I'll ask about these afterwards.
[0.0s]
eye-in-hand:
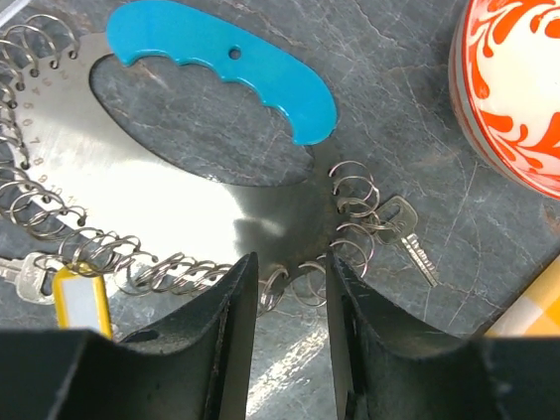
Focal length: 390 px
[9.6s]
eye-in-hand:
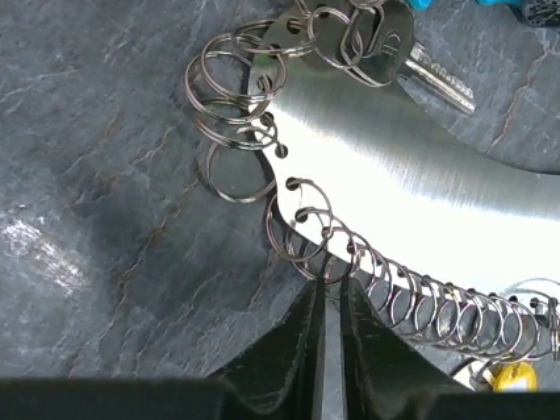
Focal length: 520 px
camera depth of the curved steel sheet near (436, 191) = 16.4 centimeters.
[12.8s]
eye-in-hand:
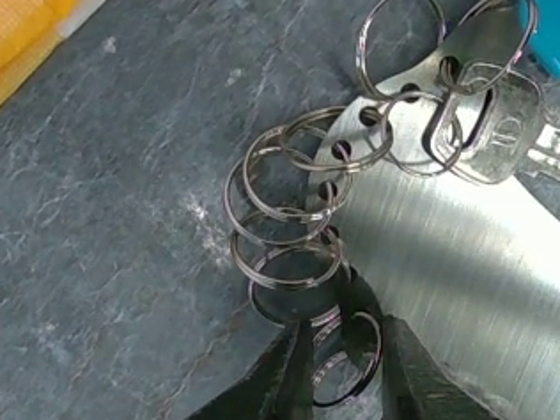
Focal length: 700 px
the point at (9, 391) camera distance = 16.4 centimeters.
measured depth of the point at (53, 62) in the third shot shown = 15.0 centimeters.
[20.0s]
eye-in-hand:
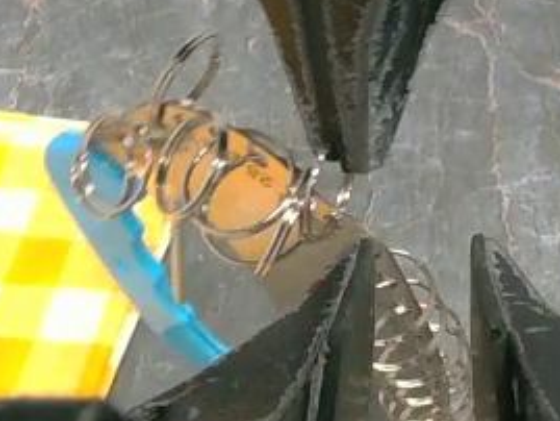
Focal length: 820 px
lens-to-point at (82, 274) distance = 39.5 centimeters.
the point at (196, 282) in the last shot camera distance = 39.3 centimeters.
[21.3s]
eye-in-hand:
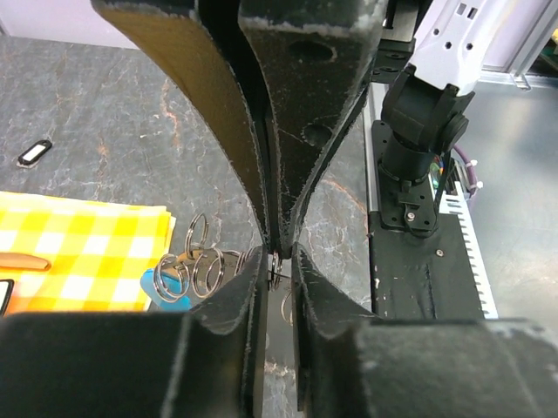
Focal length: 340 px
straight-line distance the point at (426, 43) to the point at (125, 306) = 39.1 centimeters.
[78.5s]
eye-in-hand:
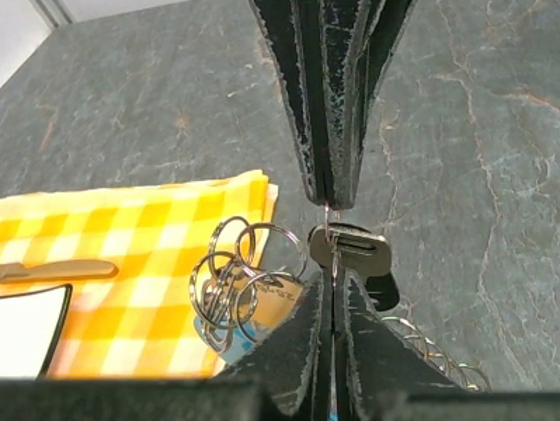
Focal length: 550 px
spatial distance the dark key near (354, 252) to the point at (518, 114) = 31.9 centimeters.
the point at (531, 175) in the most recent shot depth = 36.0 centimeters.
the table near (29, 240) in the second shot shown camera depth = 13.7 centimeters.
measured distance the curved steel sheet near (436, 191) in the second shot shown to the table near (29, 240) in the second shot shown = 11.8 centimeters.
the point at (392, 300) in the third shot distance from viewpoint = 15.5 centimeters.
